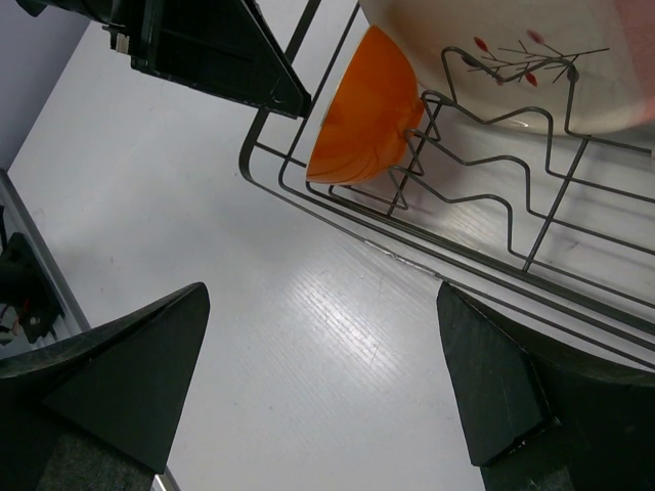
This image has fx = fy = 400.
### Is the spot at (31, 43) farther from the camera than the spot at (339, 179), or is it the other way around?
the spot at (31, 43)

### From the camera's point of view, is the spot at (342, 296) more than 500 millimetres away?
no

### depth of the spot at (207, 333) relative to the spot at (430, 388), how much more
around 118 millimetres

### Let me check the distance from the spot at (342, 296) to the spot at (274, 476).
around 170 millimetres

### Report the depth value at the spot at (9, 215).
around 682 millimetres

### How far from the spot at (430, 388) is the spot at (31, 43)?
around 835 millimetres

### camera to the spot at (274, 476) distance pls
around 353 millimetres

